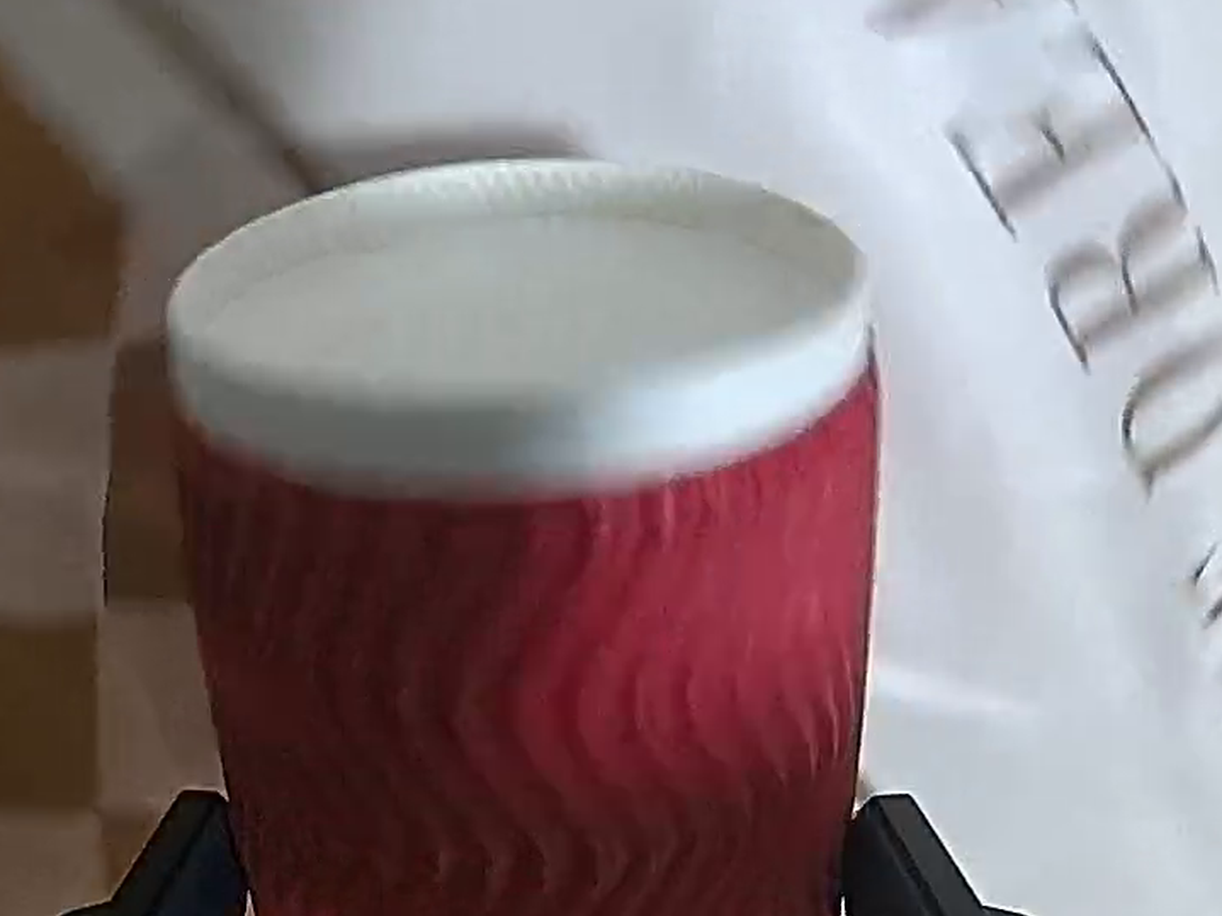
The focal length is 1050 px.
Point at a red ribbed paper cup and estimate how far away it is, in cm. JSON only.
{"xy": [536, 446], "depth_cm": 7.7}
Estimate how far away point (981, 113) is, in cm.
12.3
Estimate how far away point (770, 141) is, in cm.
12.7
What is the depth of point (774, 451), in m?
0.084
